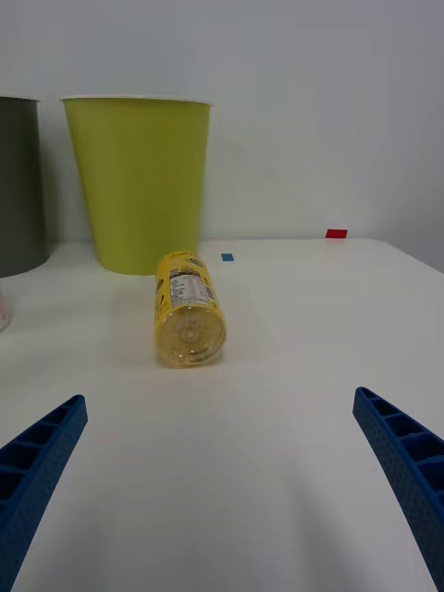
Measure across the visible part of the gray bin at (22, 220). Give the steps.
Physical size ≈ 22.8 cm
Edge pixels: (24, 99), (24, 271)
Size in the image = 271 - 99 = 172 px
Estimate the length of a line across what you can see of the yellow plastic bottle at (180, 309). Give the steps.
Physical size ≈ 5.8 cm
Edge pixels: (155, 309), (220, 309)
Size in the image = 220 - 155 = 65 px
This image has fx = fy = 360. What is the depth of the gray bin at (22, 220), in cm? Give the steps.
Distance from the camera = focal length × physical size / size in the image = 360 × 22.8 / 172 = 47.7 cm
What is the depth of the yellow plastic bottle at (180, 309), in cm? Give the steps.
Distance from the camera = focal length × physical size / size in the image = 360 × 5.8 / 65 = 32.1 cm
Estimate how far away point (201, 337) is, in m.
0.32
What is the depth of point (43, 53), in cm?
52.7
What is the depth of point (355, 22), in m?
0.57
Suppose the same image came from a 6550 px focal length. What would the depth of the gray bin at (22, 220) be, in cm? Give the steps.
Distance from the camera = focal length × physical size / size in the image = 6550 × 22.8 / 172 = 868.3 cm
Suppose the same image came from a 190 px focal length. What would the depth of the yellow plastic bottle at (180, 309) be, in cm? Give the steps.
Distance from the camera = focal length × physical size / size in the image = 190 × 5.8 / 65 = 17.0 cm
